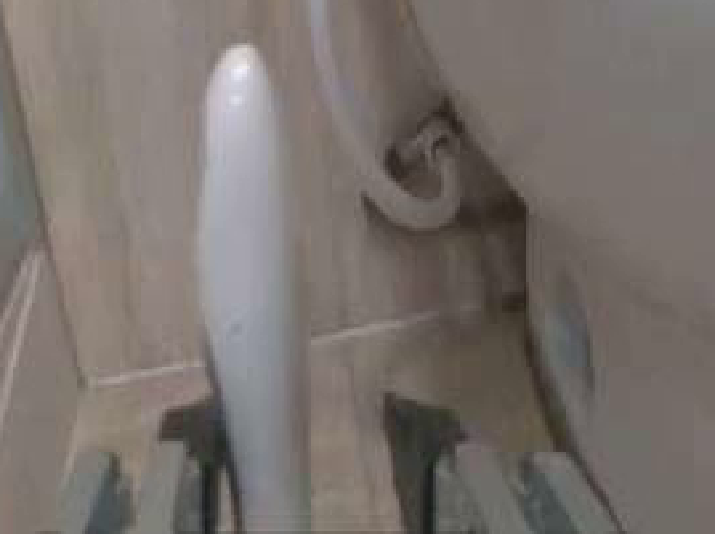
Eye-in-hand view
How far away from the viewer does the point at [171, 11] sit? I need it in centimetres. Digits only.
65.4
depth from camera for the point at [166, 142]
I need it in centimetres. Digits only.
67.7
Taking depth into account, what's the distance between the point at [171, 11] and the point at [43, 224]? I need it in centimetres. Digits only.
16.8
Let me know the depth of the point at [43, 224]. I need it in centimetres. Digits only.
68.3
